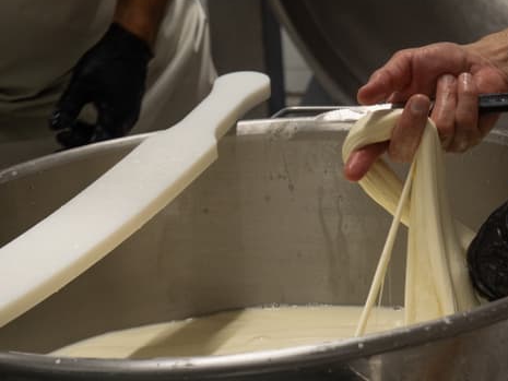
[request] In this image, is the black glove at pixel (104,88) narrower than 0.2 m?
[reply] Yes
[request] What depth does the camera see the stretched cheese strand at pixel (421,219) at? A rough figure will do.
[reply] Approximately 1.6 m
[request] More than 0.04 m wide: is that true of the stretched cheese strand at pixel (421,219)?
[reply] Yes
